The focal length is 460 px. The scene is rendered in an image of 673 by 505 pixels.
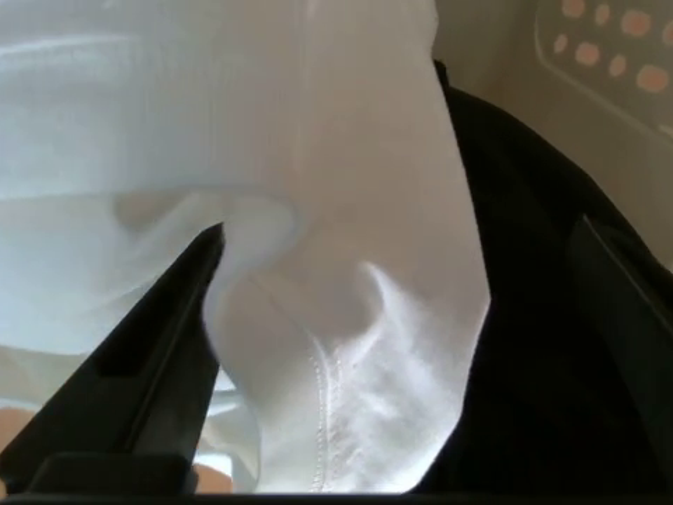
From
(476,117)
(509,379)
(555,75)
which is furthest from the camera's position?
(555,75)

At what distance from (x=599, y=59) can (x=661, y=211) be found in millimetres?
139

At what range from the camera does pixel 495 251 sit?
25.2cm

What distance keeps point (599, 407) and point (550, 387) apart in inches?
0.98

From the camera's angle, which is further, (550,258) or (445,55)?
(445,55)

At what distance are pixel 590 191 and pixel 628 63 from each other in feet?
0.484

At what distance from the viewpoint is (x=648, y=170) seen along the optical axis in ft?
1.033

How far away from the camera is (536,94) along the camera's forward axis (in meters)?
0.403

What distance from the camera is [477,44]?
0.436m

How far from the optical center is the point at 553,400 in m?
0.213

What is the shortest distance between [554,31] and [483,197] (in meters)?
0.235

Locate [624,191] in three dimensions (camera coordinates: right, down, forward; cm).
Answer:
(22.0, -4.7, 32.4)

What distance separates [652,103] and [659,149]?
37mm

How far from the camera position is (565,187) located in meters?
0.265

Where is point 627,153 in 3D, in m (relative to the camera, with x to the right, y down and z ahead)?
(0.226, -0.077, 0.328)

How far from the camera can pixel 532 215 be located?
0.844ft

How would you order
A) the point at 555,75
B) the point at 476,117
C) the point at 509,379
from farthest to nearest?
1. the point at 555,75
2. the point at 476,117
3. the point at 509,379

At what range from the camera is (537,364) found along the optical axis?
0.222 metres

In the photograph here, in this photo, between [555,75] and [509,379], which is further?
[555,75]

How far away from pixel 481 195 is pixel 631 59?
0.636 feet

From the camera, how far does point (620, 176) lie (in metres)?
0.329

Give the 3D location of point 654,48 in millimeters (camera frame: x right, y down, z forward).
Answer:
(235, -151, 310)

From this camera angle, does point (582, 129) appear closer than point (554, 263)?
No
